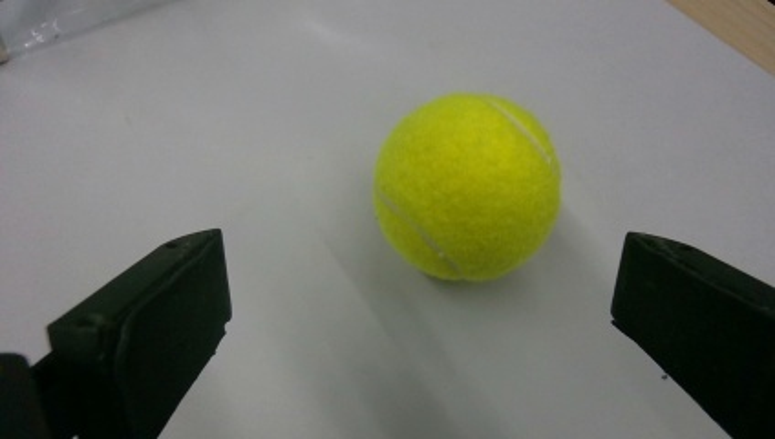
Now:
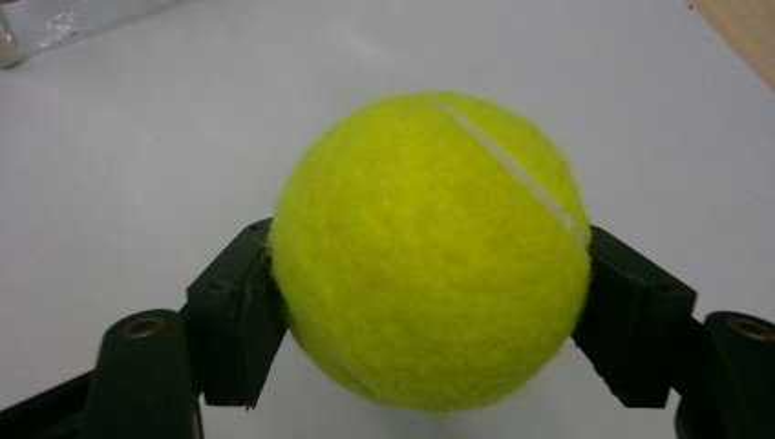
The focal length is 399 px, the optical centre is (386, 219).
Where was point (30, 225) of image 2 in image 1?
out of view
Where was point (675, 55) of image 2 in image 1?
[626, 22]
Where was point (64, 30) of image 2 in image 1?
[49, 34]
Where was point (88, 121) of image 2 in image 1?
[64, 108]
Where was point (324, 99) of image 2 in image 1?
[287, 77]
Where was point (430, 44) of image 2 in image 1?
[388, 26]
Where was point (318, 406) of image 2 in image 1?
[279, 361]
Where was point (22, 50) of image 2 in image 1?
[8, 50]
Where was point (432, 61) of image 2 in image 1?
[390, 40]
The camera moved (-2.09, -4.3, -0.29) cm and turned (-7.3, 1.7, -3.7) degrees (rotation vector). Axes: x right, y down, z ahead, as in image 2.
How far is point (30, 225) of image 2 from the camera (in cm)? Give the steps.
Match in image 1: out of view, so can't triangulate
Estimated depth ≈ 16.6 cm
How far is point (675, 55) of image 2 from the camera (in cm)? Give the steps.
Match in image 1: (626, 22)
Lens distortion: small
Without the rotation = (626, 22) rotated by (7.3, -1.7, 3.7) degrees = (641, -24)
Parallax in y = -24 - 55 = -79 px
Pixels from centre = -24 - 219 = -243 px
Depth = (focal length * move down - pixels from centre * move ahead) / parallax = (399 * (-4.3) - (-243) * (-0.29)) / (-79) = (-1715.7 - 70.47) / (-79) = -1786.17 / (-79) = 22.6 cm
